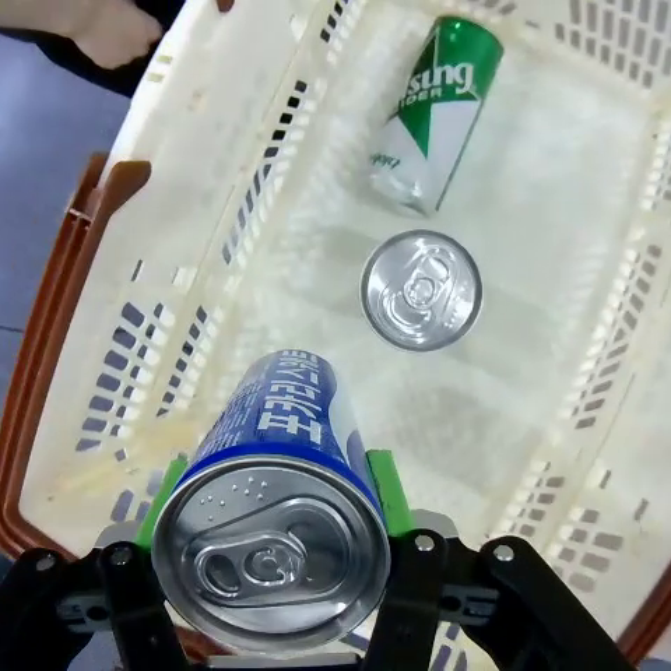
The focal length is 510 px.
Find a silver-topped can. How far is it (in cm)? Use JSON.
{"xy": [422, 290], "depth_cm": 20.3}
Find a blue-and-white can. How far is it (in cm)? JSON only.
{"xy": [276, 462], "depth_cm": 10.0}
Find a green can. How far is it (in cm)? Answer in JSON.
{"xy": [436, 94], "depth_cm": 26.6}
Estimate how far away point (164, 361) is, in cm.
27.3
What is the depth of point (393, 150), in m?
0.28
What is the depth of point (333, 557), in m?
0.10
